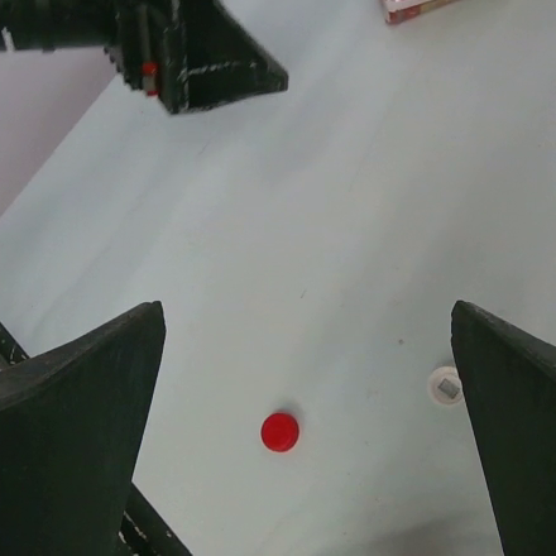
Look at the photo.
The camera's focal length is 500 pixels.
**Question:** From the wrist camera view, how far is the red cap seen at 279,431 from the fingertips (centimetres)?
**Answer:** 30.5 centimeters

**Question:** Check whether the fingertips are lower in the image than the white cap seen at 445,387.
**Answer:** no

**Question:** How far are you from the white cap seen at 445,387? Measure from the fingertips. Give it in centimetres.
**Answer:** 28.3 centimeters

